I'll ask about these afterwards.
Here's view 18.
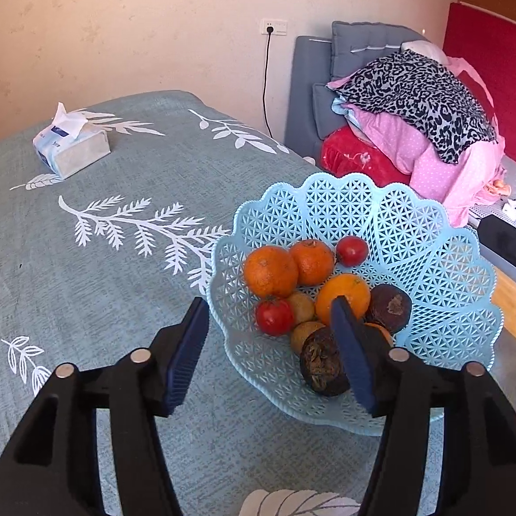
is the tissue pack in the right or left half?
Left.

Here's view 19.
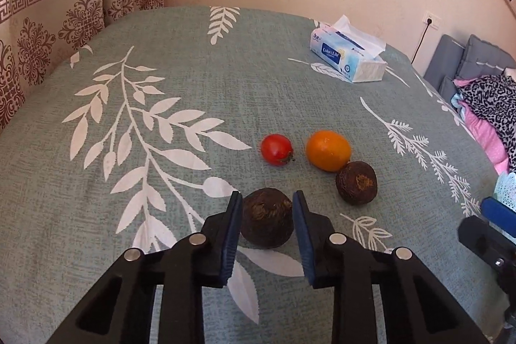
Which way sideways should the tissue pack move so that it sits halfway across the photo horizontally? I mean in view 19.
Left.

